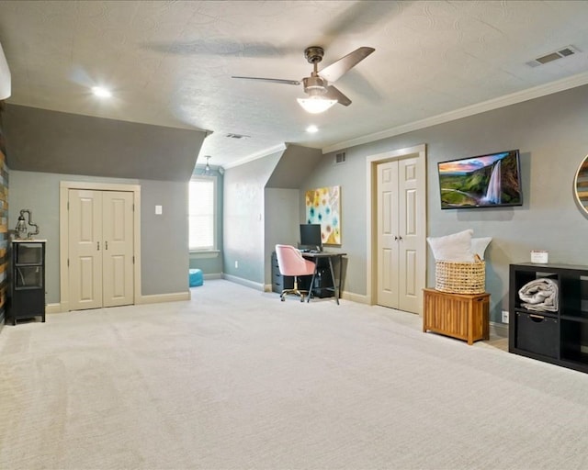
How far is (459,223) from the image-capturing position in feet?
14.6

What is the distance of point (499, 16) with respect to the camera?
7.86 ft

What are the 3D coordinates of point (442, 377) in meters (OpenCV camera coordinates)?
(1.13, 1.09, 2.94)

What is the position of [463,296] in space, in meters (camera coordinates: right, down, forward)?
(1.68, 0.61, 3.80)

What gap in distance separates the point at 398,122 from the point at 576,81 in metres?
1.90

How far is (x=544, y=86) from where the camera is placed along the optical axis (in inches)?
141

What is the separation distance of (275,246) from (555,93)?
461 centimetres

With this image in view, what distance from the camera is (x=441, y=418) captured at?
2312 mm

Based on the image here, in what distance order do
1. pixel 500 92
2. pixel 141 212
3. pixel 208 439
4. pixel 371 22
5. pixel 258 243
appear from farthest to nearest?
pixel 258 243 → pixel 141 212 → pixel 500 92 → pixel 371 22 → pixel 208 439

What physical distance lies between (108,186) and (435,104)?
176 inches

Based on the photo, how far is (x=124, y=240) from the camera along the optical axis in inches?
222

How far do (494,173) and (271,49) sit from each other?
2646 millimetres

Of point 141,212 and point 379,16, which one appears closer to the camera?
point 379,16

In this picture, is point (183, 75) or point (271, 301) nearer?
point (183, 75)

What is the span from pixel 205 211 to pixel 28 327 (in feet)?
14.6

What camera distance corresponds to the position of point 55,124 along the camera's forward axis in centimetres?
454

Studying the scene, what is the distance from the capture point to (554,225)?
11.8 feet

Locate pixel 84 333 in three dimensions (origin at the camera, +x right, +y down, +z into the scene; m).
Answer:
(-2.26, 1.07, 4.15)

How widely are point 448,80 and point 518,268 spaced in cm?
181

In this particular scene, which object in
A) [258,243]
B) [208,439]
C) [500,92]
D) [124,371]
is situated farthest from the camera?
[258,243]

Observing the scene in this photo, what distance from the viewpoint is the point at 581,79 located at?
3.35 metres

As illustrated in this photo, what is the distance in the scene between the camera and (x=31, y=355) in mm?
3410
